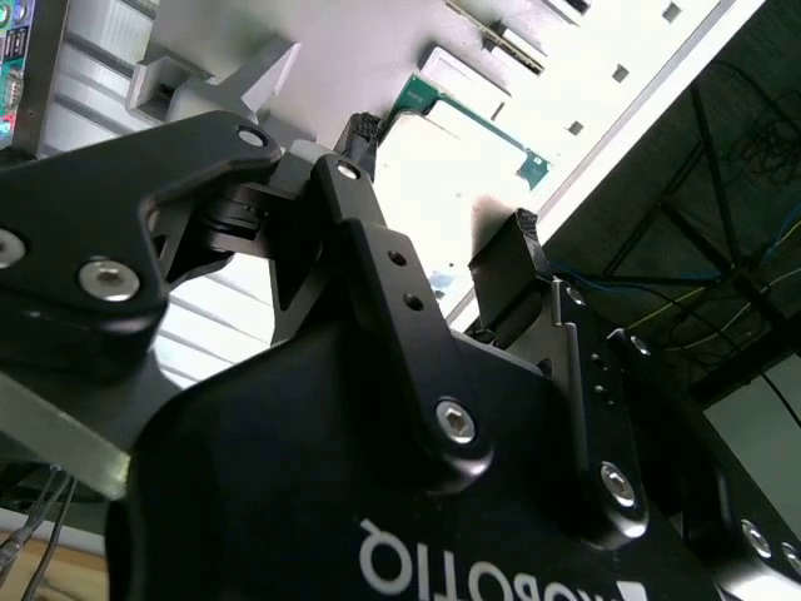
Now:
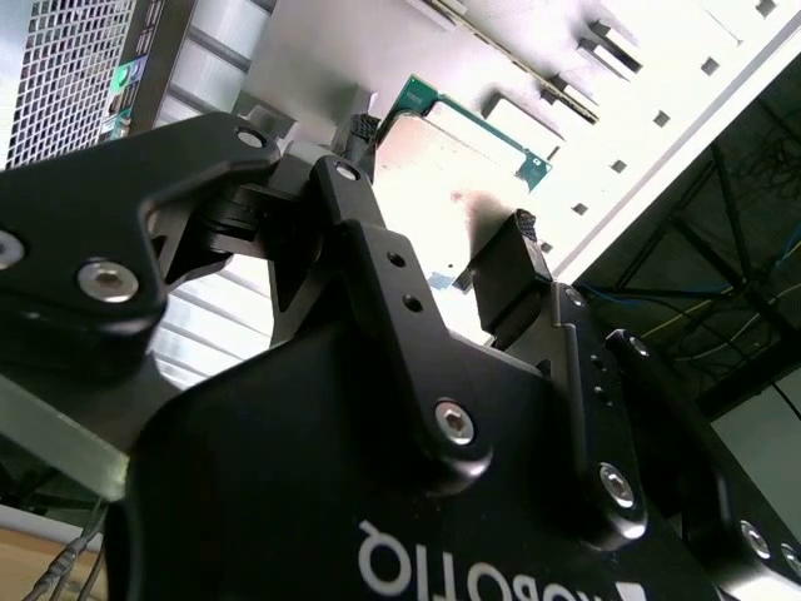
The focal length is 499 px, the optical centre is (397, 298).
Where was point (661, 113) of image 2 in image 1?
[620, 67]
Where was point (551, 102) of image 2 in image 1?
[490, 49]
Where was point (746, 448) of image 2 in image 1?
[735, 439]
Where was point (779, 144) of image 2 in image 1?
[770, 127]
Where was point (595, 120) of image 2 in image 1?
[540, 70]
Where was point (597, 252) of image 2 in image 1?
[555, 224]
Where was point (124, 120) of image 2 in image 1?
[16, 72]
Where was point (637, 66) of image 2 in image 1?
[585, 7]
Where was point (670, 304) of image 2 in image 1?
[659, 293]
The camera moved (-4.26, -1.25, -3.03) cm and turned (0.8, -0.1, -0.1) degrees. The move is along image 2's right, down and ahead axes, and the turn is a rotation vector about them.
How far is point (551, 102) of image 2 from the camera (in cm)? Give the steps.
In image 1: (490, 49)
Lens distortion: small
With the camera's turn undone = (490, 49) rotated by (-0.8, 0.1, 0.1) degrees = (491, 58)
Shift in x = 491 - 551 = -60 px
Pixels from centre = 491 - 397 = 94 px
Depth = (focal length * move right - pixels from centre * move ahead) / shift = (499 * (-4.26) - 94 * (-3.03)) / (-60) = (-2125.74 - (-284.82)) / (-60) = -1840.92 / (-60) = 30.7 cm
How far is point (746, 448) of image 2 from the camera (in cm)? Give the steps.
In image 1: (735, 439)
Lens distortion: small
With the camera's turn undone = (735, 439) rotated by (-0.8, 0.1, 0.1) degrees = (737, 447)
Shift in x = 737 - 746 = -9 px, too small to triangulate
Depth by eye: about 120.0 cm
